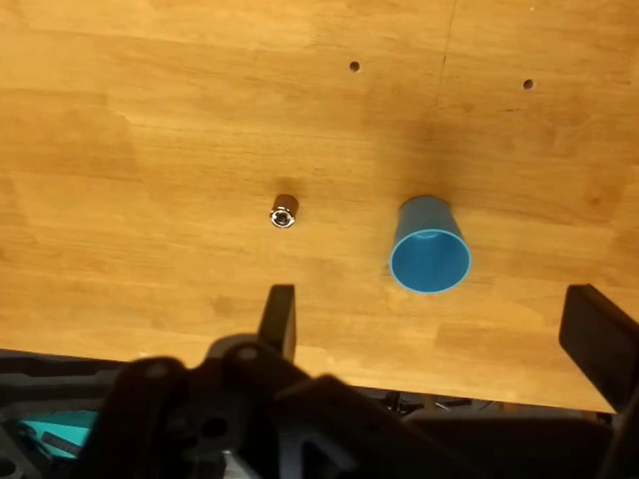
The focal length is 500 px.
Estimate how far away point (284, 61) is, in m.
0.466
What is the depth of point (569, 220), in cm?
53.4
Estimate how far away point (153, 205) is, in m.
0.572
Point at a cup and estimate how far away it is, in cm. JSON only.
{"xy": [431, 256], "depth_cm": 52.0}
